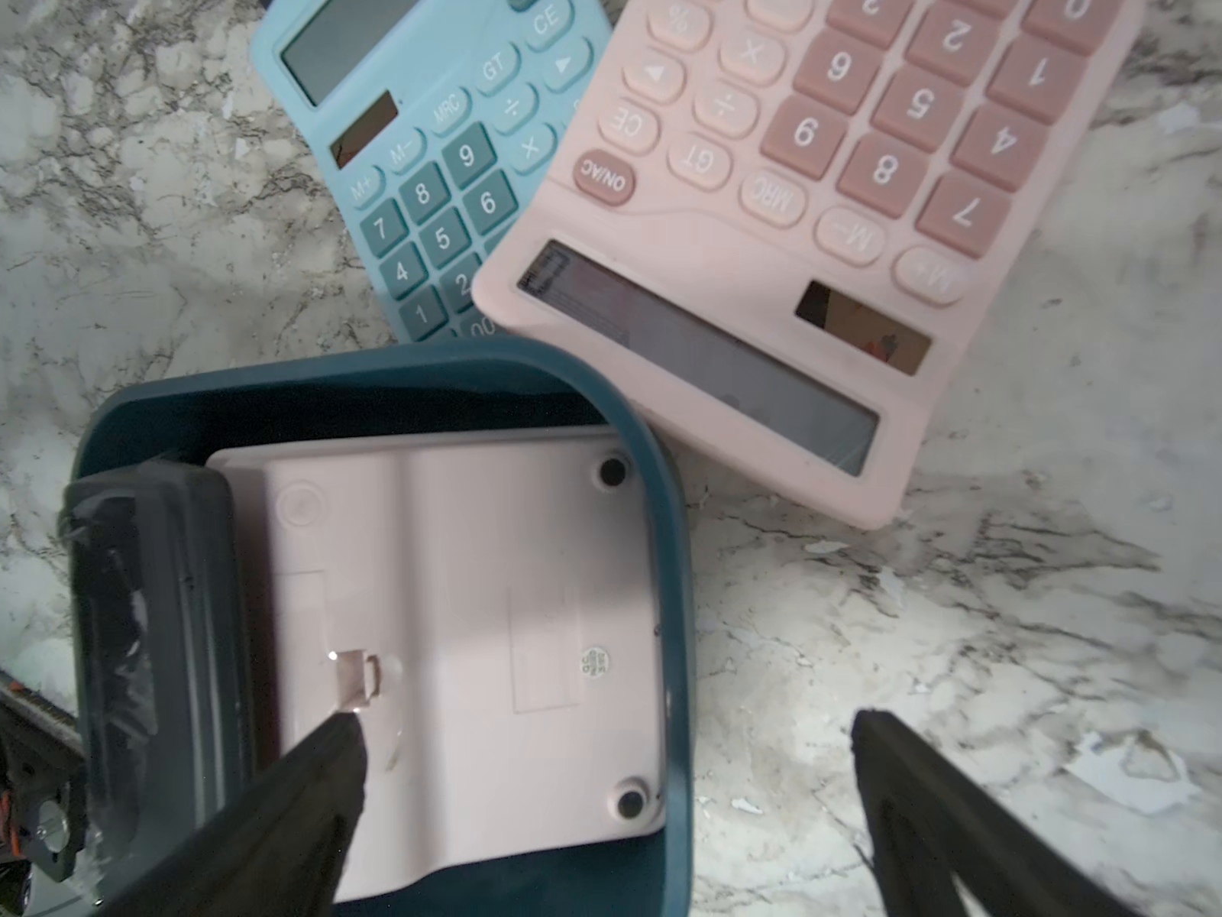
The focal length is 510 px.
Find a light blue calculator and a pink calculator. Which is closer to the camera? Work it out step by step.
Light blue calculator: pixel (427, 93), depth ≈ 17.4 cm
Pink calculator: pixel (763, 243), depth ≈ 13.4 cm
Compare the depths: 13.4 < 17.4
Answer: pink calculator
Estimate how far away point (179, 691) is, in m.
0.124
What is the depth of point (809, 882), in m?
0.166
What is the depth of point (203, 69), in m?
0.263
